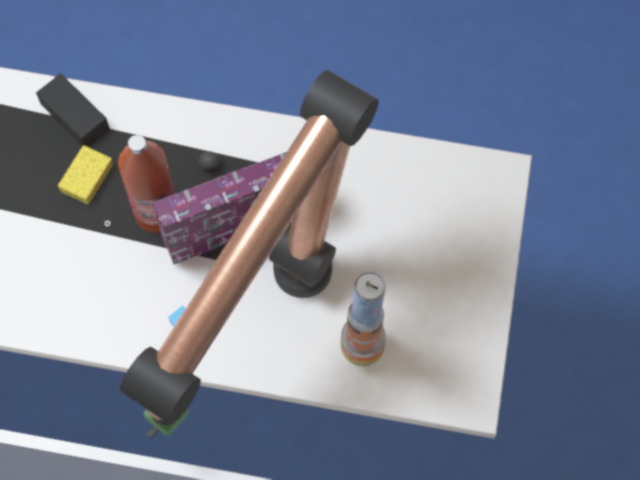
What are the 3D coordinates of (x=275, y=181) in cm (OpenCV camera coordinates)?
(-7.1, -9.4, 196.5)

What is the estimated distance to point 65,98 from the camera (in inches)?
98.79

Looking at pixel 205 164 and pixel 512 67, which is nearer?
pixel 205 164

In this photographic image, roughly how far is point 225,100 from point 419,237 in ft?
4.159

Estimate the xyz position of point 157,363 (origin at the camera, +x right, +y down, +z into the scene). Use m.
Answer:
(-0.259, 0.197, 1.953)

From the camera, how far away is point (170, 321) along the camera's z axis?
2.363 meters

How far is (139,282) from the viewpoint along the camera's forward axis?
2.415 m

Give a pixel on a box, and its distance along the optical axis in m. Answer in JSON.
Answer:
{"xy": [210, 210], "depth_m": 2.272}

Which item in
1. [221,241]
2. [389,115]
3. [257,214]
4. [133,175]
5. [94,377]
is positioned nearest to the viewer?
[257,214]

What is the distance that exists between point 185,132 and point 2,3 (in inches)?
55.56

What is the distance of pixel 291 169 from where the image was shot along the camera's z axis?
6.431 ft

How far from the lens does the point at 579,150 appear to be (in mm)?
3510

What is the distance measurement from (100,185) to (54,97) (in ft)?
0.681

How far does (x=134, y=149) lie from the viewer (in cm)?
217.9

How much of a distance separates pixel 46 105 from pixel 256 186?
0.532 m

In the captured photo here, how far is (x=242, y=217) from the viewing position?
7.748 feet

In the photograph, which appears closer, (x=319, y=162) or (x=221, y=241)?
(x=319, y=162)

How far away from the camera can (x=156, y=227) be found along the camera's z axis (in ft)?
7.977
